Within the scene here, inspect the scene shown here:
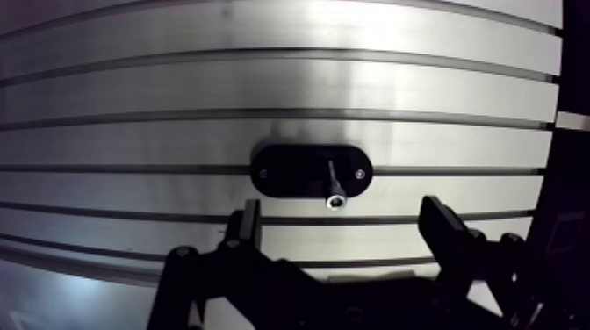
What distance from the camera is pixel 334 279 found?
0.333 m

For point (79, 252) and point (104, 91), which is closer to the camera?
point (104, 91)

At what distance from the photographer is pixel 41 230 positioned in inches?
12.96

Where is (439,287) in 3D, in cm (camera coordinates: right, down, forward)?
(4.6, 3.5, 8.6)

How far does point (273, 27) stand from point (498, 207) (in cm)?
28.3

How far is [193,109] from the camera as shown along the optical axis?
277mm

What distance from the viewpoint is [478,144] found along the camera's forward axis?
0.913ft

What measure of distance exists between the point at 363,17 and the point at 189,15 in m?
0.143

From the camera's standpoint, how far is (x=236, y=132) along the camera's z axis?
0.283m

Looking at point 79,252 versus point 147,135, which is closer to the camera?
point 147,135

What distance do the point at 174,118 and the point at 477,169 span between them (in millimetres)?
291

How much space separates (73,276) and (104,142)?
18.1cm

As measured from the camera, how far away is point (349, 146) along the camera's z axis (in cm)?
28.1

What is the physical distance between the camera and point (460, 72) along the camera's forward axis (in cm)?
25.8

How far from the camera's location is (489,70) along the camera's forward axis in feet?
0.854

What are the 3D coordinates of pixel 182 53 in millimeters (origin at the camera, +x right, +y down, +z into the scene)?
(-85, -98, 267)

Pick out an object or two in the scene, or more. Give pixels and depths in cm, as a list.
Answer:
- bolt (335, 188): 24.9 cm
